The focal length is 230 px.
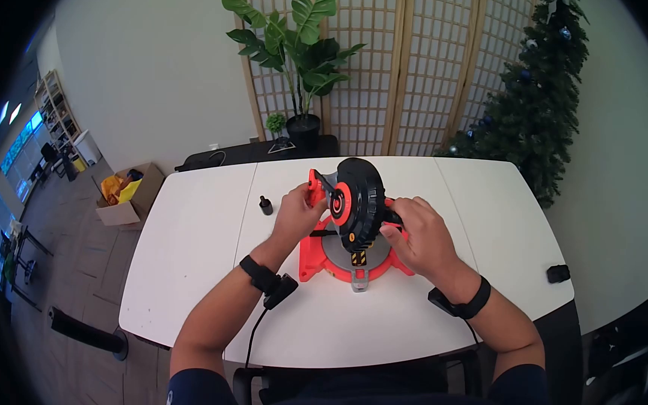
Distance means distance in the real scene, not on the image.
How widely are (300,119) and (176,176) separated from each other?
0.68 m

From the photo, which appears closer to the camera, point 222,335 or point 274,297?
point 222,335

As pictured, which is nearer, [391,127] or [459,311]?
[459,311]

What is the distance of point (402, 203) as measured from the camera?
28.9 cm

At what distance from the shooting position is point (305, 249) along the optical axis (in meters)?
0.50

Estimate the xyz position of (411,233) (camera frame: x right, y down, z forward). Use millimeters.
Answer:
(111, 39, 278)

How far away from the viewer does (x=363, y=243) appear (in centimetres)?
30.2

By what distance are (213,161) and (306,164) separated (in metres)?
0.76

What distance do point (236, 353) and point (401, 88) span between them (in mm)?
1306

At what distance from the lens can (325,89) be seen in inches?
42.22

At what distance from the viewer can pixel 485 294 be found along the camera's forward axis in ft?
0.82

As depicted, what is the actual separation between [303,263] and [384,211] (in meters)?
0.25

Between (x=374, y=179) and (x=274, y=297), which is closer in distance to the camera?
(x=374, y=179)

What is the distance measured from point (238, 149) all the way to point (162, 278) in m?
0.96

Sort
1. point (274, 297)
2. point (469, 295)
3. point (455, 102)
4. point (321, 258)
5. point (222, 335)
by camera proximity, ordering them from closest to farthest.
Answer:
point (469, 295) → point (222, 335) → point (274, 297) → point (321, 258) → point (455, 102)

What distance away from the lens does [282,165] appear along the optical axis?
731 millimetres

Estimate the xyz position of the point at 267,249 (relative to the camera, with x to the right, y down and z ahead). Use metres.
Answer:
(-0.088, 0.072, 0.347)

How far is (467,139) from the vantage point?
106.0 centimetres

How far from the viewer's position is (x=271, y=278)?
0.35 meters

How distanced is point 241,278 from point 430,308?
390mm

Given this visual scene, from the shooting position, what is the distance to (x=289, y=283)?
1.243 ft

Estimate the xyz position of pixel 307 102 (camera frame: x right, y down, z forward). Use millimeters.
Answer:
(-88, -486, 1054)

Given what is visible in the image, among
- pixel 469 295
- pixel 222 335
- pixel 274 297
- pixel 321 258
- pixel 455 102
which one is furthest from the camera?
pixel 455 102
